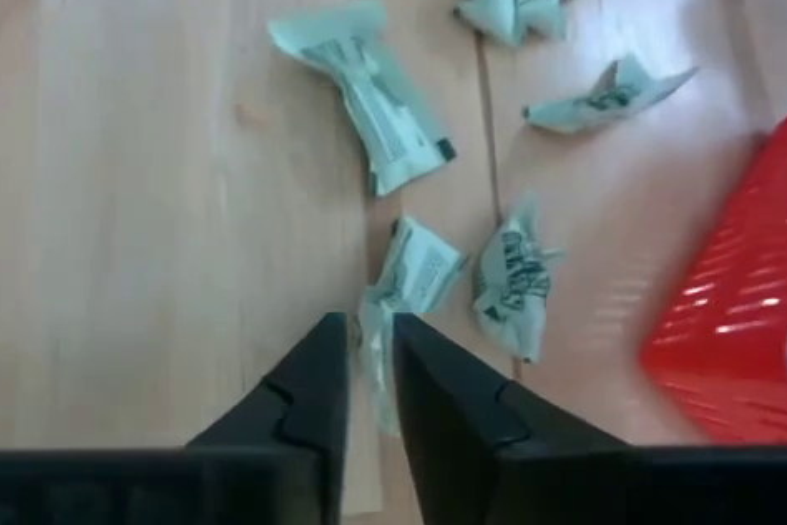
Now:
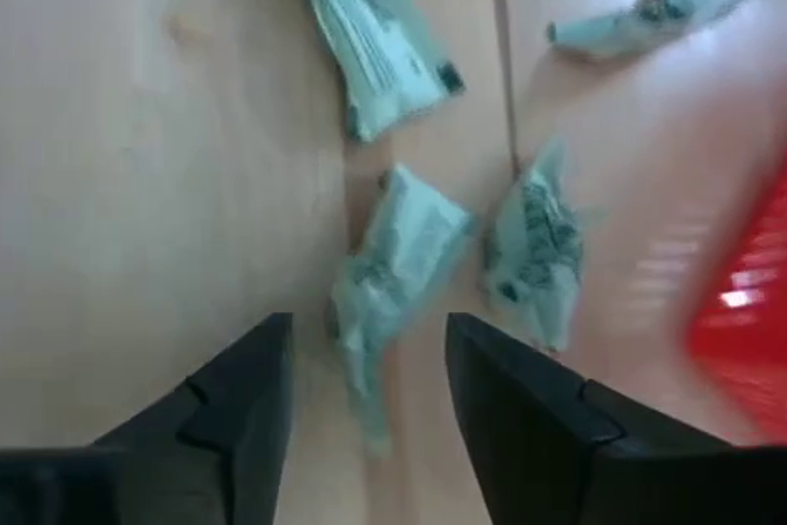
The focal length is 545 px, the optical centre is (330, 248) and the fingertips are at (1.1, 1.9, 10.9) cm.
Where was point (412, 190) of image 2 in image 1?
[417, 234]
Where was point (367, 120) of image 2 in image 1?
[383, 181]
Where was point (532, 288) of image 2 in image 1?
[510, 311]
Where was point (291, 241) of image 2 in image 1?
[324, 274]
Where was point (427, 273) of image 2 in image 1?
[429, 298]
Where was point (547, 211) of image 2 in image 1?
[522, 253]
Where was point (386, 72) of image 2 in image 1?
[396, 144]
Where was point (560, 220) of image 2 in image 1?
[532, 259]
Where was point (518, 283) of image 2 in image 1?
[500, 307]
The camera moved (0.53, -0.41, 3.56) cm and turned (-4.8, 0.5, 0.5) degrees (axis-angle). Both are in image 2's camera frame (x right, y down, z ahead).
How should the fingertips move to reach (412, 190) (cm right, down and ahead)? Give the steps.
In image 1: (417, 234)
Lens distortion: small
Without the rotation = (417, 234) rotated by (4.8, -0.5, -0.5) degrees = (412, 187)
Parallax in y = 187 - 190 = -3 px, too small to triangulate
Depth: about 11.5 cm
Right of the camera = (x - centre x) * depth / focal length = (412 - 330) * 11.5 / 545 = 1.7 cm
Down from the camera = (y - centre y) * depth / focal length = (190 - 248) * 11.5 / 545 = -1.2 cm
From the fingertips = (right, down, depth) - fingertips = (1.7, -1.2, 11.5) - (1.1, 1.9, 10.9) = (0.6, -3.1, 0.6) cm
Is that point where the fingertips would close? no
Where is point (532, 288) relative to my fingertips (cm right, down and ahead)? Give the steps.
In image 1: (510, 311)
Lens distortion: small
Without the rotation = (510, 311) rotated by (4.8, -0.5, -0.5) degrees = (504, 263)
Parallax in x = 504 - 532 = -28 px
Pixels from centre = 504 - 330 = 174 px
Depth = (focal length * move right - pixels from centre * move ahead) / parallax = (545 * 0.53 - 174 * 3.56) / (-28) = (288.85 - 619.44) / (-28) = -330.59 / (-28) = 11.8 cm
Right of the camera = (x - centre x) * depth / focal length = (532 - 330) * 11.8 / 545 = 4.4 cm
Down from the camera = (y - centre y) * depth / focal length = (288 - 248) * 11.8 / 545 = 0.9 cm
From the fingertips = (right, down, depth) - fingertips = (4.4, 0.9, 11.8) - (1.1, 1.9, 10.9) = (3.3, -1.0, 0.9) cm
Is that point where the fingertips would close? maybe
